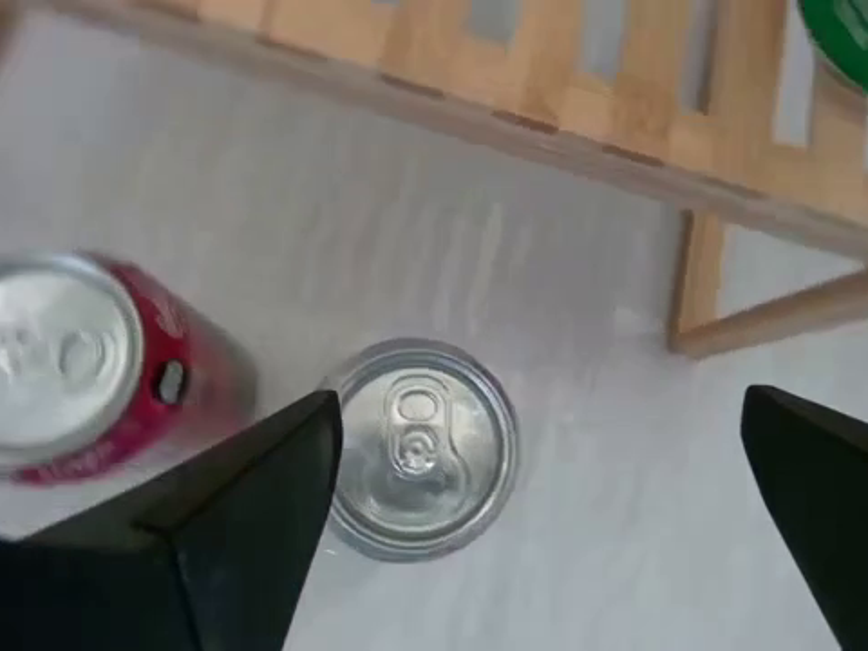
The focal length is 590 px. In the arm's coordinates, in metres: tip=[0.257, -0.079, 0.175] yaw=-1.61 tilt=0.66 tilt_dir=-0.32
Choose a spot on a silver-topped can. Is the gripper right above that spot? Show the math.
Silver-topped can: pixel (420, 445)
Where the gripper would land: (478, 442)
Offset right in the picture ≈ -0.016 m
Offset up in the picture ≈ -0.002 m
Picture right, in the arm's axes = (cos(yaw), sin(yaw)) = (cos(-1.61), sin(-1.61)) = (-0.039, -0.999)
Picture up, in the arm's axes = (-sin(yaw), cos(yaw)) = (0.999, -0.039)
Move = offset right · picture right + offset up · picture up = -0.016 · (-0.039, -0.999) + (-0.002) · (0.999, -0.039) = (-0.001, 0.016) m
New position = tip + move = (0.257, -0.079) + (-0.001, 0.016) = (0.256, -0.063) m
Length of the move = √((-0.001)² + 0.016²) = 0.016 m
Lined up (within 0.02 m)? 0.016 < 0.02, so yes
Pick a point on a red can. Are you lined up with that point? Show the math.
Red can: pixel (62, 367)
Where the gripper would land: (478, 442)
Offset right in the picture ≈ -0.105 m
Offset up in the picture ≈ 0.016 m
Picture right, in the arm's axes = (cos(yaw), sin(yaw)) = (cos(-1.61), sin(-1.61)) = (-0.039, -0.999)
Picture up, in the arm's axes = (-sin(yaw), cos(yaw)) = (0.999, -0.039)
Move = offset right · picture right + offset up · picture up = -0.105 · (-0.039, -0.999) + 0.016 · (0.999, -0.039) = (0.020, 0.104) m
New position = tip + move = (0.257, -0.079) + (0.020, 0.104) = (0.277, 0.025) m
Length of the move = √(0.020² + 0.104²) = 0.106 m
Lined up (within 0.02 m)? 0.106 ≥ 0.02, so no
